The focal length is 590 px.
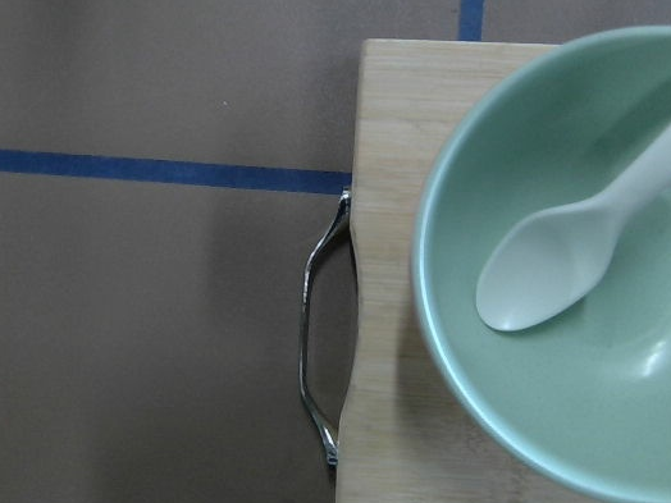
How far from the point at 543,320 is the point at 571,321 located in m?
0.016

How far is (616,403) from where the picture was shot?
20.2 cm

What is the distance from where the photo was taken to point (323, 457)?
0.255 metres

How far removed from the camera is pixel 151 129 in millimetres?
265

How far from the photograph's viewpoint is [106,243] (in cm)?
26.4

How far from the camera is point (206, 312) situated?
0.261 m

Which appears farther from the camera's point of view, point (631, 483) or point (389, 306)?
point (389, 306)

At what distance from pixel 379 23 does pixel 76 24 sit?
0.137 metres

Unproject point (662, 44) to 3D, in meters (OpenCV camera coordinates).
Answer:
(0.096, -0.061, 0.174)

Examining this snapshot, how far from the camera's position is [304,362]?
0.256 metres

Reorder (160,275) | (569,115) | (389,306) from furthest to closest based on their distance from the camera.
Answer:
(160,275), (389,306), (569,115)

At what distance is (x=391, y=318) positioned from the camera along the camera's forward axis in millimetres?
241

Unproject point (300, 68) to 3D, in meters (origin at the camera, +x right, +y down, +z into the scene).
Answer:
(-0.016, -0.082, 0.264)

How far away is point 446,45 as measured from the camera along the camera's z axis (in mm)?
245

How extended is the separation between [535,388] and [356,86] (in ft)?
0.481

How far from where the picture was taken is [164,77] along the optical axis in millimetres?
266

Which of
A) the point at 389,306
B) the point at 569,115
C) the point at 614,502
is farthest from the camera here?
the point at 389,306

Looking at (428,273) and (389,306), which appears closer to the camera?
(428,273)

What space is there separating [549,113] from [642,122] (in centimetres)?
3.7

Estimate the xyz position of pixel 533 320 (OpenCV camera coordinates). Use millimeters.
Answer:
(70, 25, 210)

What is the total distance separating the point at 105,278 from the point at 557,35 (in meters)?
0.226

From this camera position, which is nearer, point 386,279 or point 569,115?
point 569,115

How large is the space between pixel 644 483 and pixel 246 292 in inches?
6.48
